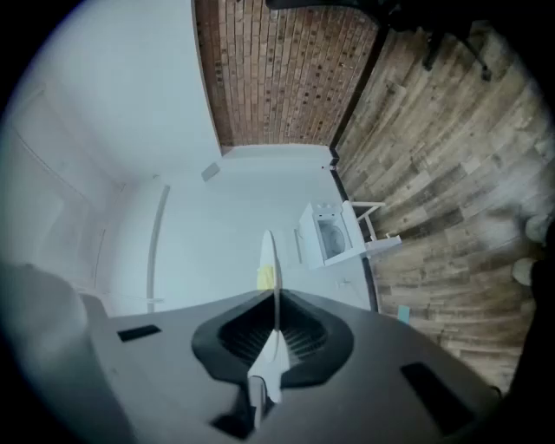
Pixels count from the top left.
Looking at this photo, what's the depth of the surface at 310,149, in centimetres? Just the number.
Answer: 142.0
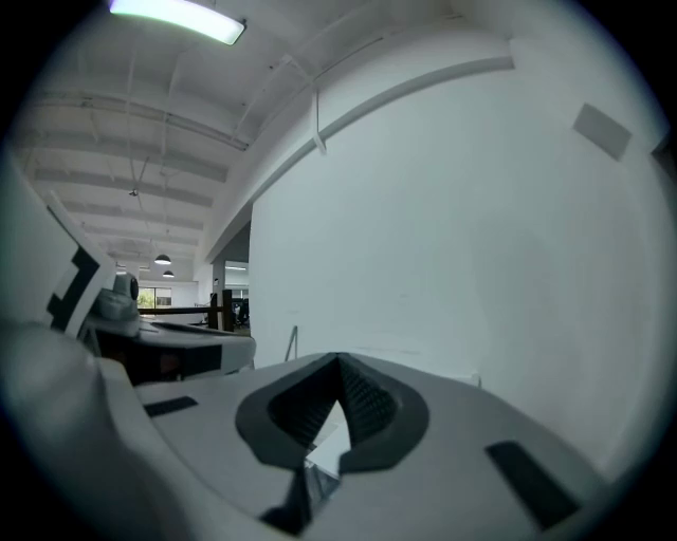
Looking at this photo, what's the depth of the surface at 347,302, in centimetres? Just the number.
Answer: 66.3
